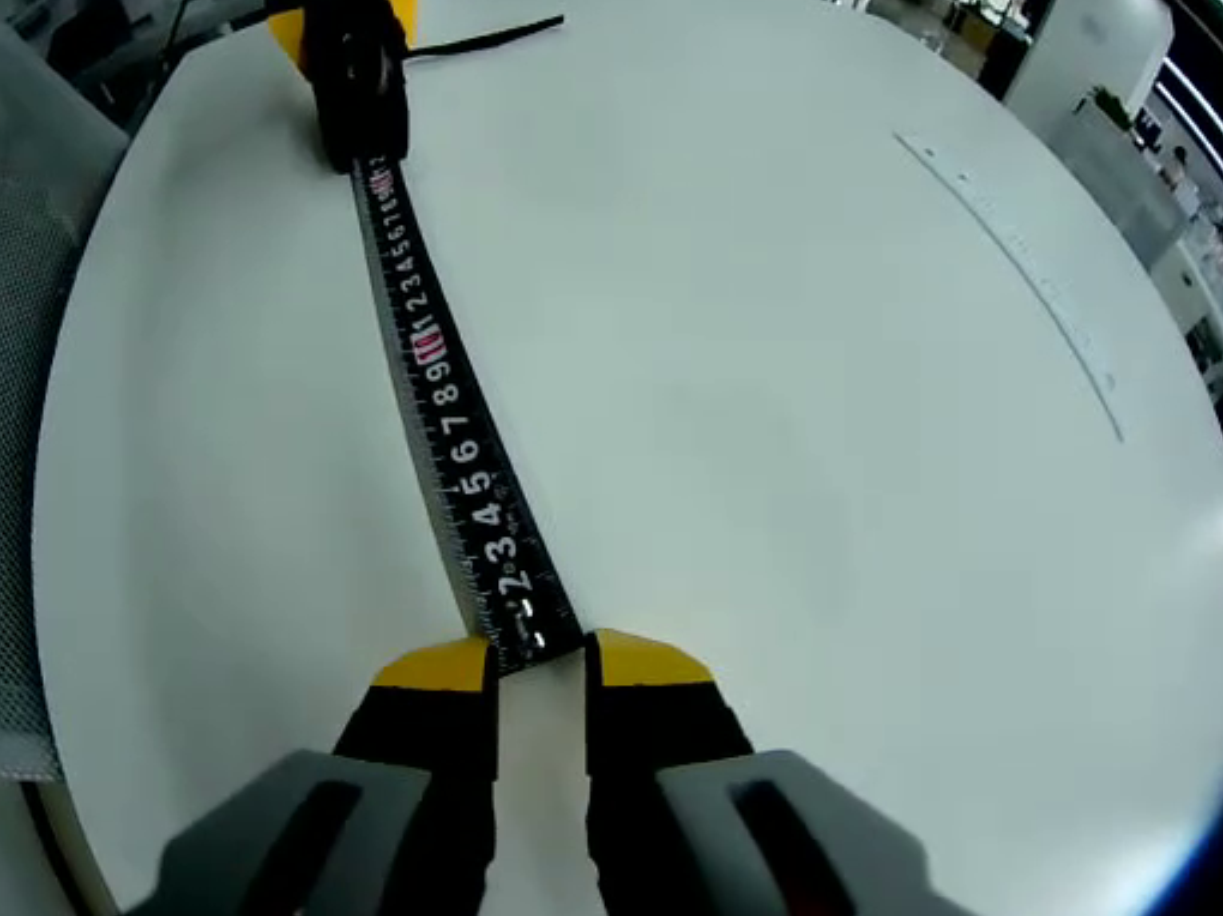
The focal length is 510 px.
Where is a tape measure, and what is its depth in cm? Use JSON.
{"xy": [507, 588], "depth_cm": 12.8}
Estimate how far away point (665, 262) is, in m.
0.199
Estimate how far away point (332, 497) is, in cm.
14.5
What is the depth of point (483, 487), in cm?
14.2
